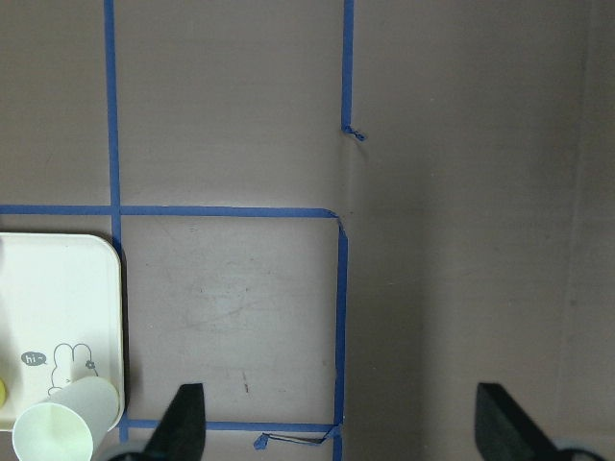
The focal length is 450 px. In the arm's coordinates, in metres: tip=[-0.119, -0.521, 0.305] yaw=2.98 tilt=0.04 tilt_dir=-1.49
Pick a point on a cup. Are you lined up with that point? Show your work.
Cup: at (64, 427)
Spot straight below the gripper: (327, 265)
Offset right in the image ≈ -0.283 m
Offset up in the image ≈ -0.167 m
Image right, in the arm's axes = (cos(yaw), sin(yaw)) = (cos(2.98), sin(2.98)) = (-0.987, 0.161)
Image up, in the arm's axes = (-sin(yaw), cos(yaw)) = (-0.161, -0.987)
Move = offset right * image right + offset up * image up = -0.283 * (-0.987, 0.161) + (-0.167) * (-0.161, -0.987) = (0.306, 0.119) m
Target = tip + move = (-0.119, -0.521) + (0.306, 0.119) = (0.187, -0.402) m
Length of the move = sqrt(0.306^2 + 0.119^2) = 0.328 m
Lined up (within 0.02 m)? 0.328 >= 0.02, so no
